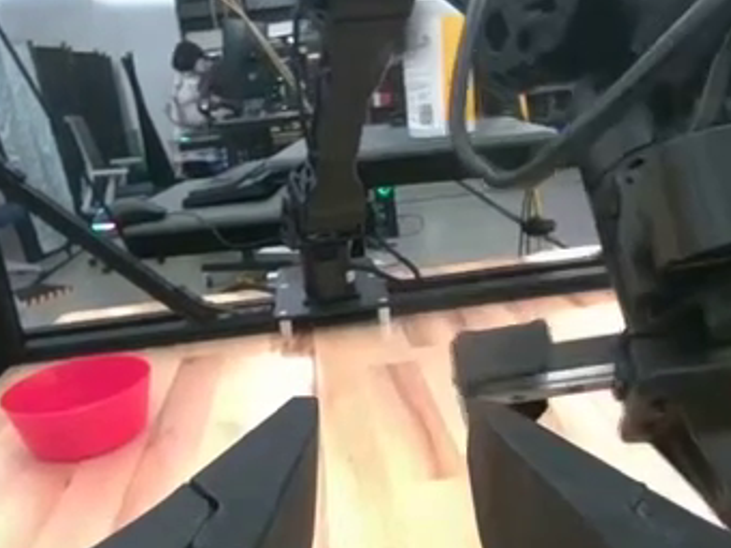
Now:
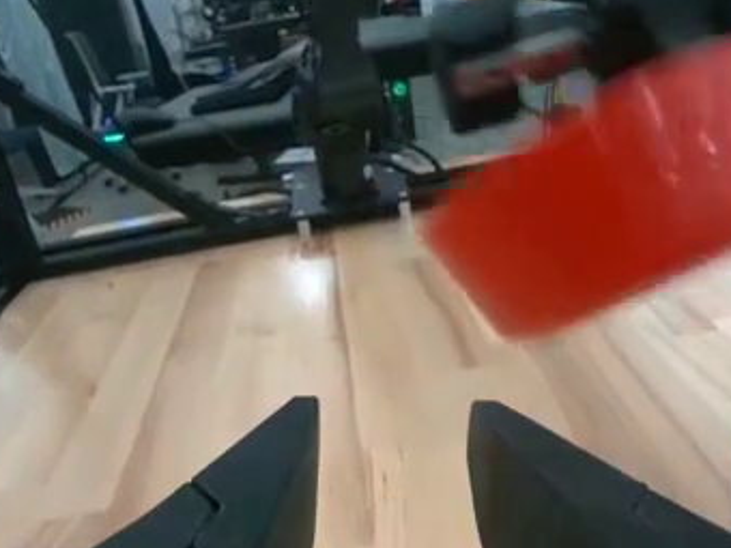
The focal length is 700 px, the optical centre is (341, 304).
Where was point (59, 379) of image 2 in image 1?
[34, 468]
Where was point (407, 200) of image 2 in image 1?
[387, 306]
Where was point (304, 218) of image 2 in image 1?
[286, 318]
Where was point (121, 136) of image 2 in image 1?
[112, 225]
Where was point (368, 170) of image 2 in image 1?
[350, 276]
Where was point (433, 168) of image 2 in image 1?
[413, 275]
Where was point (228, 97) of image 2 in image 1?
[220, 193]
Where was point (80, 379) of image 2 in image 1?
[55, 469]
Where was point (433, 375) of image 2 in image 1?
[405, 483]
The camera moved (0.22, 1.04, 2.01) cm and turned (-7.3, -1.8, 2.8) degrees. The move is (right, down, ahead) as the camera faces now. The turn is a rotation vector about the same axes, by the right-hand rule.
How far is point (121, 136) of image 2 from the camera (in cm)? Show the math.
Match in image 1: (112, 225)
Lens distortion: small
Without the rotation = (112, 225) rotated by (7.3, 1.8, -2.8) degrees = (126, 145)
Disparity in y = 145 - 136 = 9 px, too small to triangulate
Depth by eye ≈ 106.9 cm
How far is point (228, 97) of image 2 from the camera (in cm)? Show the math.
Match in image 1: (220, 193)
Lens distortion: small
Without the rotation = (220, 193) rotated by (7.3, 1.8, -2.8) degrees = (232, 106)
Disparity in y = 106 - 97 = 9 px, too small to triangulate
Depth by eye ≈ 114.7 cm
